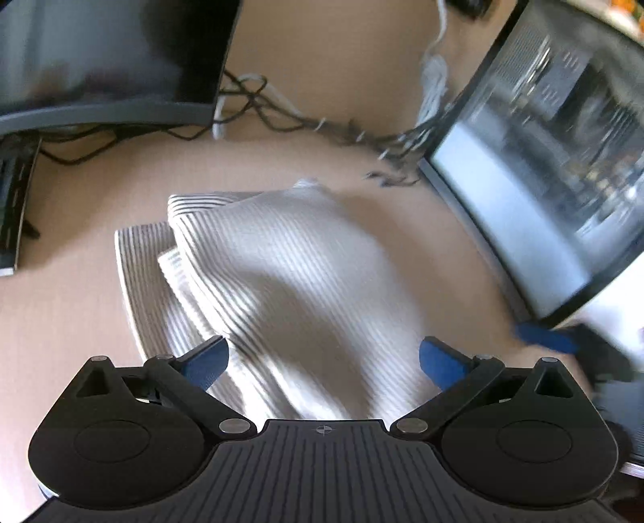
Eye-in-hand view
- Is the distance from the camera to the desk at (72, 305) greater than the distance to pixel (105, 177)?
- no
